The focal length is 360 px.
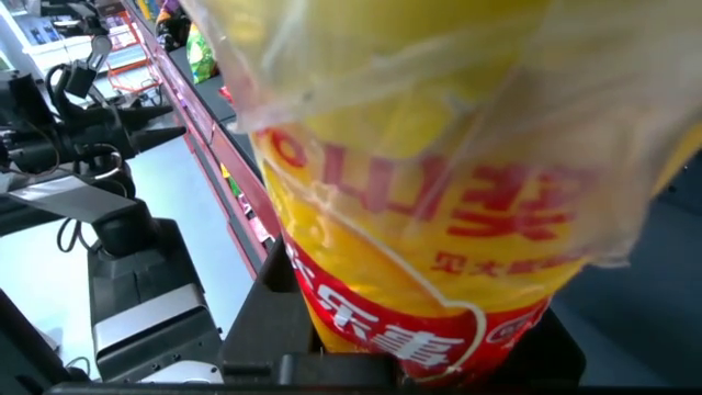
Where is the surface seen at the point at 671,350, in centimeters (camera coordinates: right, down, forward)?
(20.9, 10.0, 23.3)

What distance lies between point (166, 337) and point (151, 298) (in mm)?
66

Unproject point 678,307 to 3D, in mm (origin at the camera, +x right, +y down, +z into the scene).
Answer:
(234, 79, 255)

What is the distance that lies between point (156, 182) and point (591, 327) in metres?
2.445

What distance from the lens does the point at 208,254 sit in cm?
168.3

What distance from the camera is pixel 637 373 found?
22.3cm

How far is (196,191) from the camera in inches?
81.71

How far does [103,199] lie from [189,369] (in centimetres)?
26.9

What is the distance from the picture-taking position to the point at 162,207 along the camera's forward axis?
2.037 metres

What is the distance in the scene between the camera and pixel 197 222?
1.871m

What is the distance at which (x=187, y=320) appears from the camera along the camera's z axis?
0.469 m

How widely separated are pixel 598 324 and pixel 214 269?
1580 millimetres

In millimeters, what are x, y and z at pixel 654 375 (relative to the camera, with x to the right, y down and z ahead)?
(188, 111, 222)

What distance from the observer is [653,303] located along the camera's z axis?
259mm

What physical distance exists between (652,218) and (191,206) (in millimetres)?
2023

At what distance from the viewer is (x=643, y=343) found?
23.7cm

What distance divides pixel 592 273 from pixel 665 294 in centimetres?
4.6

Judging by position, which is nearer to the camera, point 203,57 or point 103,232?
point 103,232

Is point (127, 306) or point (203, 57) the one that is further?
point (203, 57)

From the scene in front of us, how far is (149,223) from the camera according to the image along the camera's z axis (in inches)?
22.64
